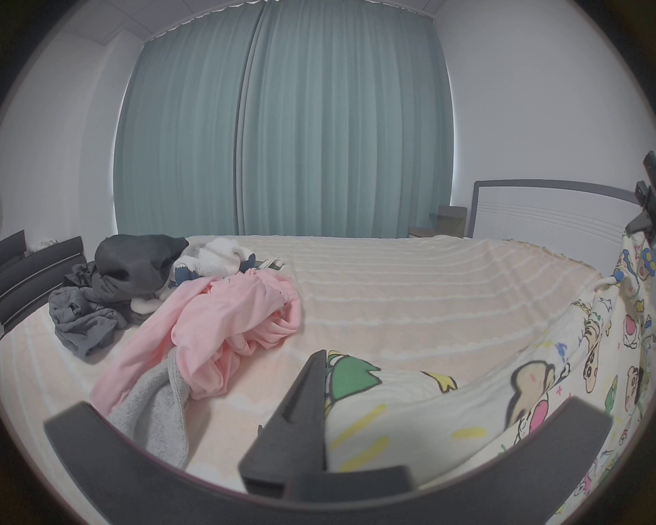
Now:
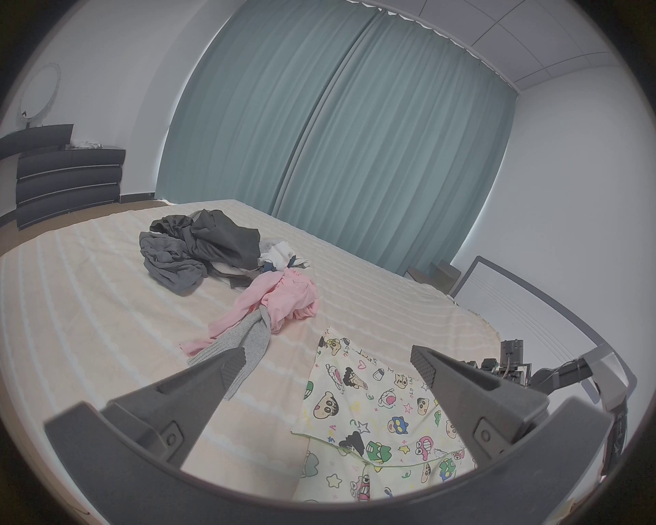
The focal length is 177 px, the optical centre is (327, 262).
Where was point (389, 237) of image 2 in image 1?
[374, 204]
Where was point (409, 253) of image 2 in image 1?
[402, 213]
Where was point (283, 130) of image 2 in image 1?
[217, 145]
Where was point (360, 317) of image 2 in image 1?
[381, 301]
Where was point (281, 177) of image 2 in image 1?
[234, 192]
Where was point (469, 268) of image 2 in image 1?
[472, 198]
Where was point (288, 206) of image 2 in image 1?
[253, 219]
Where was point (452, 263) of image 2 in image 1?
[452, 203]
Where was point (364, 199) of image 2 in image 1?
[329, 176]
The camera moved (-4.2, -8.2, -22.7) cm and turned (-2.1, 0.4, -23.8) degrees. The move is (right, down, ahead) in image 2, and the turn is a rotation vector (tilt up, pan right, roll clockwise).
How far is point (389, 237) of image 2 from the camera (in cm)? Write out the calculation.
Match in image 1: (374, 204)
Lens distortion: small
Corrected for the turn = (374, 204) rotated by (2.1, -0.4, 23.8) degrees = (394, 221)
Parallax in y = 221 − 237 = -16 px
Pixels from centre = 221 − 262 = -41 px
Depth = (focal length × move down − pixels from centre × move ahead) ÷ parallax = (177 × (-8.2) − (-41) × (-22.7)) ÷ (-16) = (-1451.4 − 930.7) ÷ (-16) = -2382.1 ÷ (-16) = 148.9 cm
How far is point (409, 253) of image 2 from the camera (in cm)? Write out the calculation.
Match in image 1: (402, 213)
Lens distortion: small
Corrected for the turn = (402, 213) rotated by (2.1, -0.4, 23.8) degrees = (416, 241)
Parallax in y = 241 − 253 = -12 px
Pixels from centre = 241 − 262 = -21 px
Depth = (focal length × move down − pixels from centre × move ahead) ÷ parallax = (177 × (-8.2) − (-21) × (-22.7)) ÷ (-12) = (-1451.4 − 476.7) ÷ (-12) = -1928.1 ÷ (-12) = 160.7 cm
